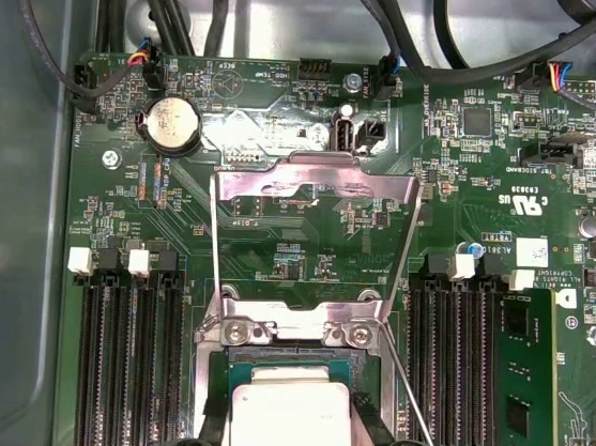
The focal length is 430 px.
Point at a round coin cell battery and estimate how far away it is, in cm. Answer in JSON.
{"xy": [172, 123], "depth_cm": 16.3}
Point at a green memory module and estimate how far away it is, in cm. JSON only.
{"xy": [524, 375], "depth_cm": 14.5}
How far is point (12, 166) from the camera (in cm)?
13.2
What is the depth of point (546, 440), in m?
0.134
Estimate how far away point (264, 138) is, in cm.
16.9
